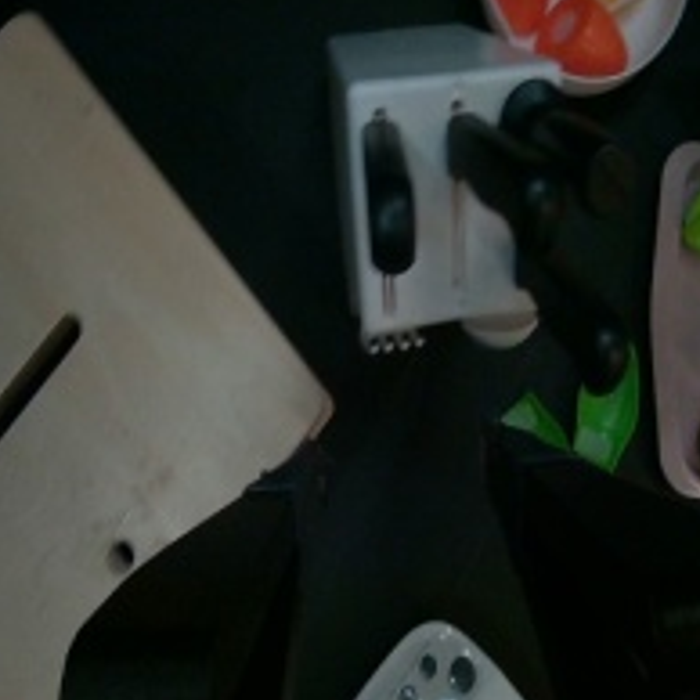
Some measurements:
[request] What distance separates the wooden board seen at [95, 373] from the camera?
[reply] 7.8 inches
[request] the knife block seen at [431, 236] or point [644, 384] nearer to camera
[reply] the knife block seen at [431, 236]
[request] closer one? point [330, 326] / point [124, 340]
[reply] point [124, 340]
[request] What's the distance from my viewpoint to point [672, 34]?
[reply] 12.7 inches
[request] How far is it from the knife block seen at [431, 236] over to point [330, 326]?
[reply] 4.8 inches
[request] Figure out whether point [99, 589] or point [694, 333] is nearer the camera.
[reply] point [99, 589]
